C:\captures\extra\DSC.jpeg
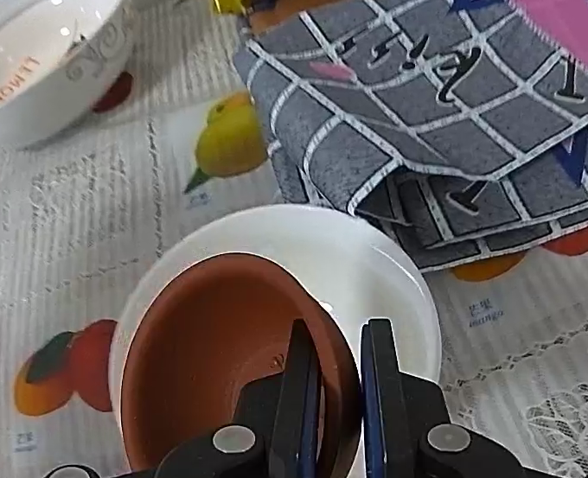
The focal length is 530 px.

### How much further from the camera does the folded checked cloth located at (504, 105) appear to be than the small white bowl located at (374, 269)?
6 centimetres

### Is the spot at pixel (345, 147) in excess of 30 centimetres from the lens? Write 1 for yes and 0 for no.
0

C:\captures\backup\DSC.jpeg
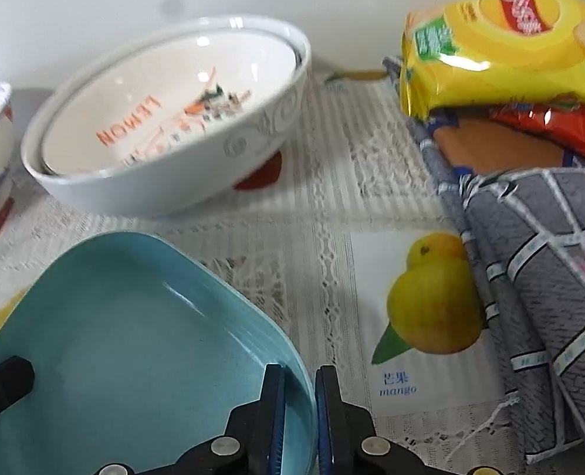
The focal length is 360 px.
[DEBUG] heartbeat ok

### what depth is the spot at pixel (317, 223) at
20 centimetres

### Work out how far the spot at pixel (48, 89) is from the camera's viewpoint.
29 centimetres

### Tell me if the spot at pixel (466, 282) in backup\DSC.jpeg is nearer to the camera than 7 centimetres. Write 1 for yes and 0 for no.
0

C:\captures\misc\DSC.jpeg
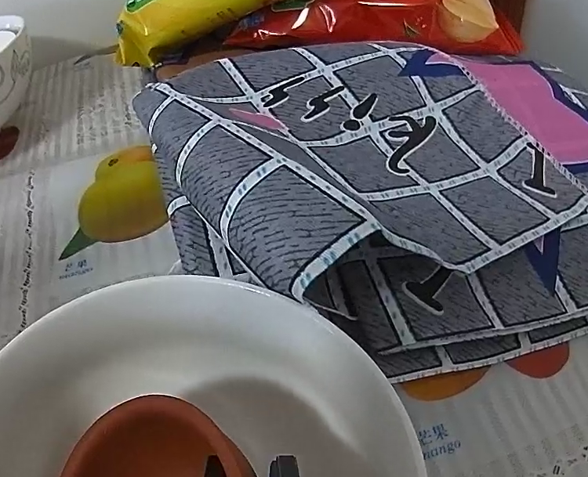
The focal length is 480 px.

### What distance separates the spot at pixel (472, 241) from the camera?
17 centimetres

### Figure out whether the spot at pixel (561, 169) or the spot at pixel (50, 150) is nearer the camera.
the spot at pixel (561, 169)

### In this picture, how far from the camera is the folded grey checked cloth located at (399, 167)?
21 centimetres

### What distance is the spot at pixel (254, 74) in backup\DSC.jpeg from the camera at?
25 centimetres

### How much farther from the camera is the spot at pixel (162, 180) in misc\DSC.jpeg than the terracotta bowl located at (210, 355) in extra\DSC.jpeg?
9 centimetres

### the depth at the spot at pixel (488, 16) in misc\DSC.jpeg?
27 centimetres

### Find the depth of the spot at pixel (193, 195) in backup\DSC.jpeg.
18 centimetres

